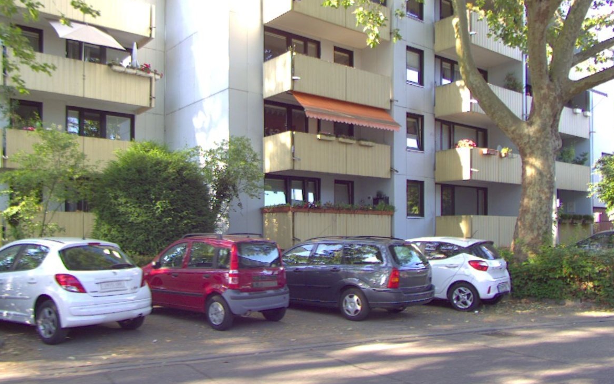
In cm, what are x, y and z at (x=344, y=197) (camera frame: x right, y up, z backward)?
(160, -25, -2307)

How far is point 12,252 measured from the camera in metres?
7.43

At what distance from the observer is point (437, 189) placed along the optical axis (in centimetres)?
2446

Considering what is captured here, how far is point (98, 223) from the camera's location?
1354 centimetres

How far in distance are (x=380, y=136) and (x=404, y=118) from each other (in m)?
3.04

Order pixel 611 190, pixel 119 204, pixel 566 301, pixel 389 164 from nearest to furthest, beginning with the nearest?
pixel 566 301 → pixel 119 204 → pixel 389 164 → pixel 611 190

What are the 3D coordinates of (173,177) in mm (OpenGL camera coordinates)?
(-3777, 391, -14294)

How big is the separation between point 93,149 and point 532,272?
49.3 ft

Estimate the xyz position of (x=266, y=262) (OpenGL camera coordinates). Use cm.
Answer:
(-72, -118, -897)

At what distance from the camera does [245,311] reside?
9.47 m

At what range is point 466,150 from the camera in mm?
22695

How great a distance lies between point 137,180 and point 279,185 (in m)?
7.89

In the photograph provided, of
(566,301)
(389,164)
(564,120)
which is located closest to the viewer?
(566,301)

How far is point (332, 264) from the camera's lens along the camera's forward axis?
10054 mm

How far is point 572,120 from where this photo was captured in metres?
29.4

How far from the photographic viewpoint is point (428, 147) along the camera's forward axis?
23.8 metres

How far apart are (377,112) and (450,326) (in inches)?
528

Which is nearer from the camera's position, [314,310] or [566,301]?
[314,310]

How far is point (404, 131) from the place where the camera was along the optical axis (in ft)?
86.2

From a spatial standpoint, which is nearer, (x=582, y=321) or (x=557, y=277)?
(x=582, y=321)

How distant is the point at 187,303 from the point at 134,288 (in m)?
1.35

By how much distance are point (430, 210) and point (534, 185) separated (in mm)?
10000

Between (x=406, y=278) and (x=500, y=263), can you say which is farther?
(x=500, y=263)
